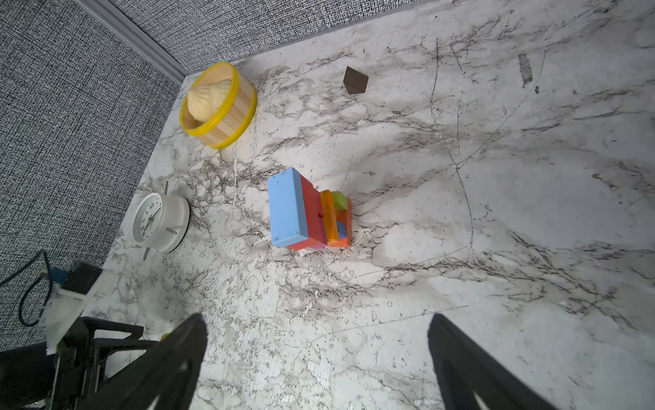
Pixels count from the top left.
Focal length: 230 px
Treated as a south-up map, would the blue block at [290, 231] lie to the south of the dark brown cube at [355, 80]?
(A) yes
(B) no
Answer: (B)
If a photographer sorted just the dark brown cube at [355, 80] and the blue block at [290, 231] into near and far layers, would the blue block at [290, 231] go in the background or the foreground?
(A) the foreground
(B) the background
Answer: (A)
